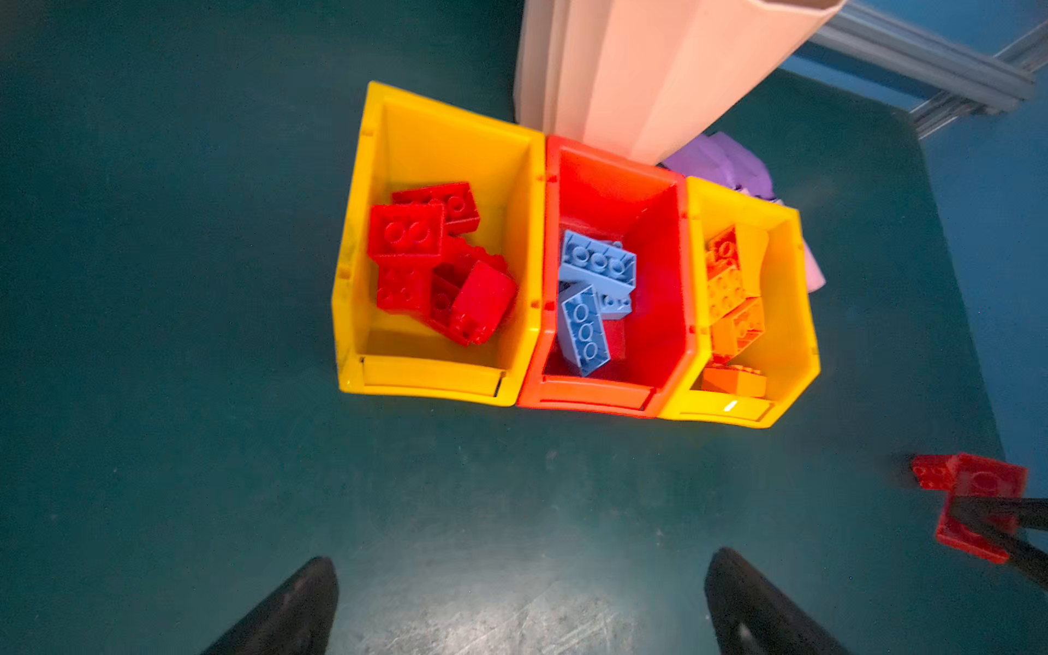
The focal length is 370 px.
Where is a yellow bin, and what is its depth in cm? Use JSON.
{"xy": [423, 144], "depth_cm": 26.0}
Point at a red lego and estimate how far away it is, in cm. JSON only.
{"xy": [405, 235], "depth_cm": 22.8}
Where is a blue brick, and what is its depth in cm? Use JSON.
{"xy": [595, 262], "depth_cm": 29.8}
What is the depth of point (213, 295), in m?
0.254
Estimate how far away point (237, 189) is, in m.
0.272
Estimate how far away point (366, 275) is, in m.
0.239
